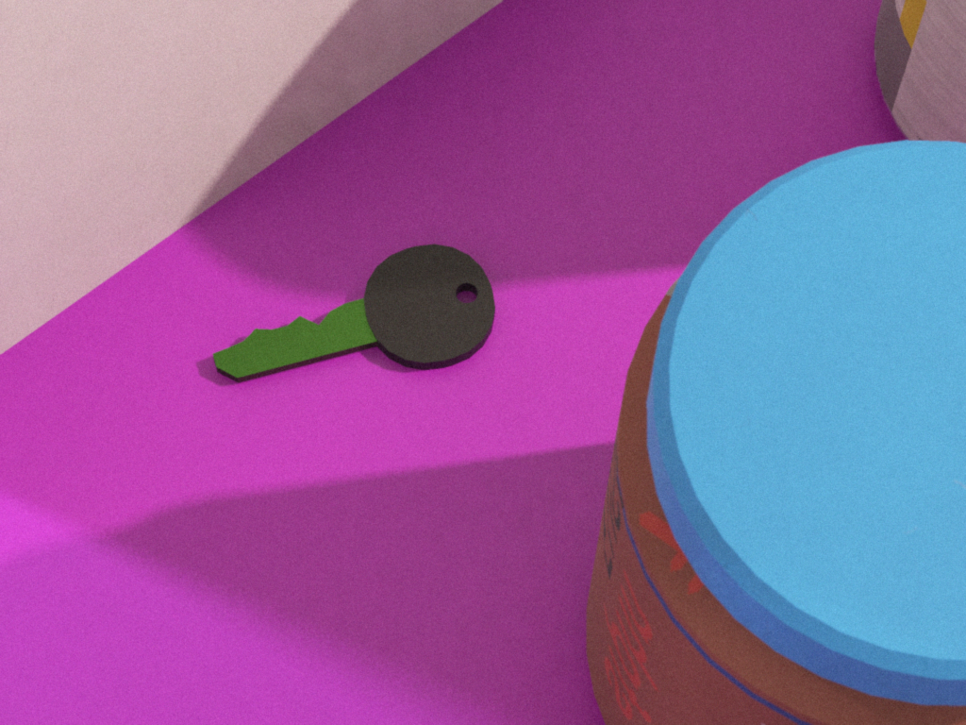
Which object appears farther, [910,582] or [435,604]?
[435,604]

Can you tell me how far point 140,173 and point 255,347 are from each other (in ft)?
0.123

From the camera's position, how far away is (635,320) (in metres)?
0.475

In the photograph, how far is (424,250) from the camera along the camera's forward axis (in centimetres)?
47.7

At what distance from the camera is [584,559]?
45.6 cm

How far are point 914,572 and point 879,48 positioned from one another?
169mm

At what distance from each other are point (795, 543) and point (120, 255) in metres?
0.171

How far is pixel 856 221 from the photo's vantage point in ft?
1.193

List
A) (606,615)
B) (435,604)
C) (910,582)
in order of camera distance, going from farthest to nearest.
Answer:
(435,604), (606,615), (910,582)

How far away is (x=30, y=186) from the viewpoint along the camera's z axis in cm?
43.2

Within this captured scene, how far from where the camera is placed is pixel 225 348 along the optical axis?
0.468 m

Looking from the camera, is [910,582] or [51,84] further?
[51,84]

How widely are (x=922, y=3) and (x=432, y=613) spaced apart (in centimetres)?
13.4

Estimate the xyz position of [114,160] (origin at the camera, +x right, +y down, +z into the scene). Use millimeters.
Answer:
(-62, -34, 445)

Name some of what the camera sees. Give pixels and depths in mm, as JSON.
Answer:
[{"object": "key", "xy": [385, 319], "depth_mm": 471}]

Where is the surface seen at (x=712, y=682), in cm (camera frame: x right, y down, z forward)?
(3.2, 4.4, 36.7)

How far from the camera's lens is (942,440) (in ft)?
1.149

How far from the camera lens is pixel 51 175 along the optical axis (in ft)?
1.424
